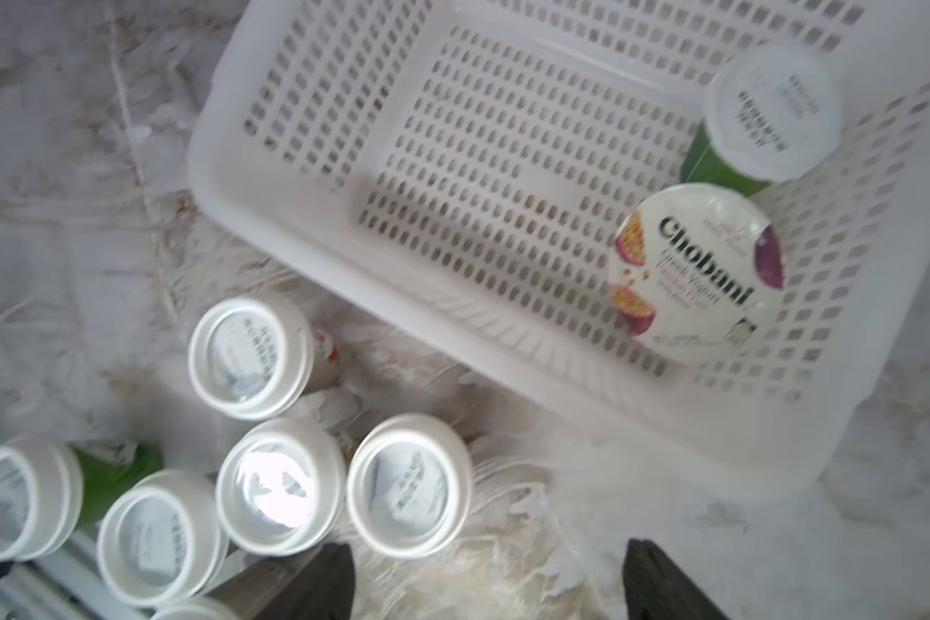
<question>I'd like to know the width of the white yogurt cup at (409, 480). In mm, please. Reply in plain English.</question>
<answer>A gripper closing on the white yogurt cup at (409, 480) needs an opening of about 68 millimeters.</answer>
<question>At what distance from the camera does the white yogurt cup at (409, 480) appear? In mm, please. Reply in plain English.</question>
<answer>From the lens, the white yogurt cup at (409, 480) is about 223 millimeters away.</answer>
